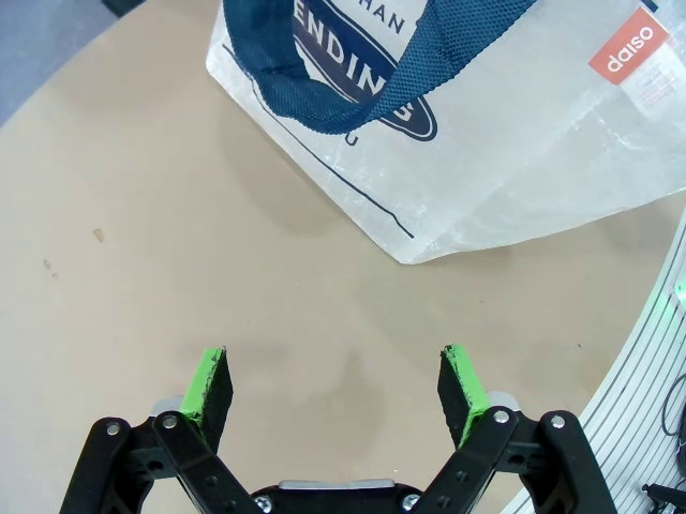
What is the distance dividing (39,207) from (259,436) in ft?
0.882

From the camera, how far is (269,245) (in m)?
0.280

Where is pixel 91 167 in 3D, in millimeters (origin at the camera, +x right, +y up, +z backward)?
(-212, 80, -273)

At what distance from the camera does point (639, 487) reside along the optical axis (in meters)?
0.284

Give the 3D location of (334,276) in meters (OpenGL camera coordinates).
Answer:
(-0.006, -0.011, -0.282)

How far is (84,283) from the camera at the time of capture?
0.849 feet

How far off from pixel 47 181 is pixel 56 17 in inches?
9.01

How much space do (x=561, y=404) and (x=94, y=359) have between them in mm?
389

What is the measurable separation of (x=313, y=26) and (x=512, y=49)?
0.306ft

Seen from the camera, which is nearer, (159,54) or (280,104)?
(280,104)

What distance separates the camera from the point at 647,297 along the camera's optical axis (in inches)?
12.36

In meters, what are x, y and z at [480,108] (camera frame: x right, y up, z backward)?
(0.057, 0.063, -0.145)

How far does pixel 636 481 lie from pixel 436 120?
429 mm

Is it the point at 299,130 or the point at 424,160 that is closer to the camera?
the point at 424,160

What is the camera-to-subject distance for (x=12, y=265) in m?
0.251

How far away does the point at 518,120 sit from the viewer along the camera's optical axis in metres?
0.136

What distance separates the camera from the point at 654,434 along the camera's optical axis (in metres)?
0.295

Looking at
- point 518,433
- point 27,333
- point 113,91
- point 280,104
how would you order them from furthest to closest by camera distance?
point 113,91
point 27,333
point 280,104
point 518,433

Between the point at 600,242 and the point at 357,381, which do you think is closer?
the point at 357,381

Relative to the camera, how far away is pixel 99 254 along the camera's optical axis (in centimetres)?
26.4

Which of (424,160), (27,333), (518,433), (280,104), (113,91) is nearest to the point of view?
(518,433)

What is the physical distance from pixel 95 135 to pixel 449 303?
329 mm

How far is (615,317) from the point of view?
30.6 centimetres
